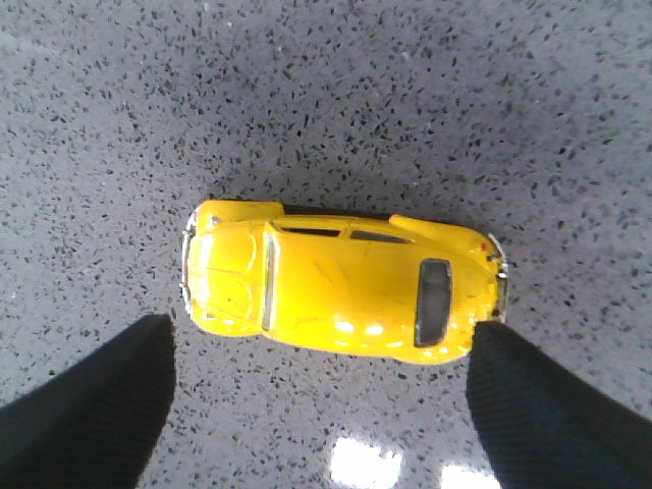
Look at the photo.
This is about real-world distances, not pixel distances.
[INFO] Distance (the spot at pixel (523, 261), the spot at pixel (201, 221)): 11 centimetres
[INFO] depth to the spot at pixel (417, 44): 17 centimetres
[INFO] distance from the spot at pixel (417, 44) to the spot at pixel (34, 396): 15 centimetres
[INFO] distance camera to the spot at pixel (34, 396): 8 centimetres
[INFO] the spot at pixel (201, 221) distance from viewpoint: 17 centimetres
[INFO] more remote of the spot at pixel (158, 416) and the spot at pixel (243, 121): the spot at pixel (243, 121)
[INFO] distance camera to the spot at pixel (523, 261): 17 centimetres
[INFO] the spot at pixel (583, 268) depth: 17 centimetres
